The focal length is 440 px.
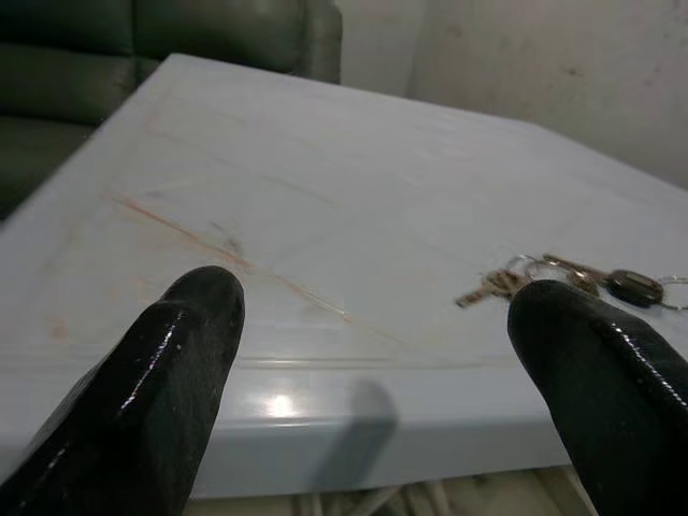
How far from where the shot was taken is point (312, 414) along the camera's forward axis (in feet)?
0.520

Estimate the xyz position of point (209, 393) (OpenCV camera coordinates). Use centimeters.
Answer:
(-2.6, 2.5, 8.1)

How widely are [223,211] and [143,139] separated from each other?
14.6cm

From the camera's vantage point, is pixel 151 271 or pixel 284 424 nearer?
pixel 284 424

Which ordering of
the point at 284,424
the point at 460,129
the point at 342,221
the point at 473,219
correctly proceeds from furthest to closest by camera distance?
the point at 460,129
the point at 473,219
the point at 342,221
the point at 284,424

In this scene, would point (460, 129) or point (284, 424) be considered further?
point (460, 129)

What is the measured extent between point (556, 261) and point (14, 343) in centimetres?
31.3

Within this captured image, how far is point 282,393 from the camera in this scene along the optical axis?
0.164 metres

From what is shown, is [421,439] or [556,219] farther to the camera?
[556,219]

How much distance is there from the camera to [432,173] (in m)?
0.452

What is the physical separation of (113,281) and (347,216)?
0.530ft

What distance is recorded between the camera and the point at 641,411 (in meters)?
0.064

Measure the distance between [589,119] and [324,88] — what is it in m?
0.621

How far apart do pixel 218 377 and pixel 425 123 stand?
0.694 metres

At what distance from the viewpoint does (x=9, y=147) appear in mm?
1008

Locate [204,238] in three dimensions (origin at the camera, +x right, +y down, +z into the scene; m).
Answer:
(-0.081, -0.012, 0.247)

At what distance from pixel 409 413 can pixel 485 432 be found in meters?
0.033

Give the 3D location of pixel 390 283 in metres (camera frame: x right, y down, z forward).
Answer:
(0.025, 0.013, 0.246)

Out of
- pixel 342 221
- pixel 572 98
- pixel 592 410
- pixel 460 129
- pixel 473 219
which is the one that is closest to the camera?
pixel 592 410

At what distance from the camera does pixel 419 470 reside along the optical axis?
0.173m

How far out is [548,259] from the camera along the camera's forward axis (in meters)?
0.312

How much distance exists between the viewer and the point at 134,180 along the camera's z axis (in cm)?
29.4

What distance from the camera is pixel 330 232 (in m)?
0.284
